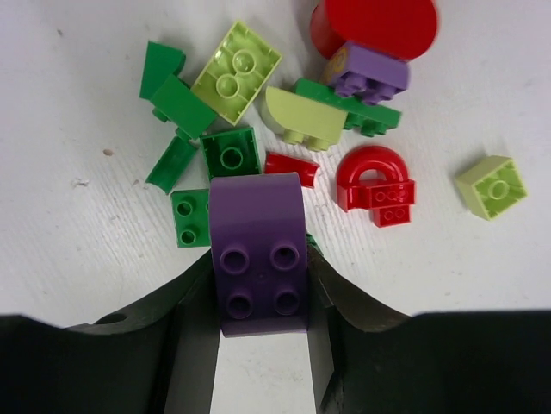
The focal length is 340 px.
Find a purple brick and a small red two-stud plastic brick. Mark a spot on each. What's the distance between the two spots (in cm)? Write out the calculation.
Purple brick: pixel (256, 223), depth ≈ 11.4 cm
Small red two-stud plastic brick: pixel (278, 163), depth ≈ 21.8 cm
Difference across the image ≈ 3.5 cm
Depth difference = 21.8 - 11.4 = 10.4 cm
Straight-line distance = √(difference across the image² + depth difference²) = √(3.5² + 10.4²) = 11.0 cm
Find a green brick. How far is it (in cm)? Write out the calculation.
Position in the image: (190, 204)
Opposite edges: (189, 191), (192, 247)
Span in the image = √((192 - 189)² + (247 - 191)²) = 56 px
Physical span ≈ 3.5 cm
Distance = focal length × physical span / span in the image = 340 × 3.5 / 56 = 21.2 cm
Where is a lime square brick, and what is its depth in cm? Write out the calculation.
Position in the image: (491, 187)
Opposite edges: (477, 164), (506, 208)
Span in the image = √((506 - 477)² + (208 - 164)²) = 53 px
Physical span ≈ 3.5 cm
Distance = focal length × physical span / span in the image = 340 × 3.5 / 53 = 22.5 cm
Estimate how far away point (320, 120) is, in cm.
18.9
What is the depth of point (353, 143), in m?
0.23
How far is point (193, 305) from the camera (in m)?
0.09
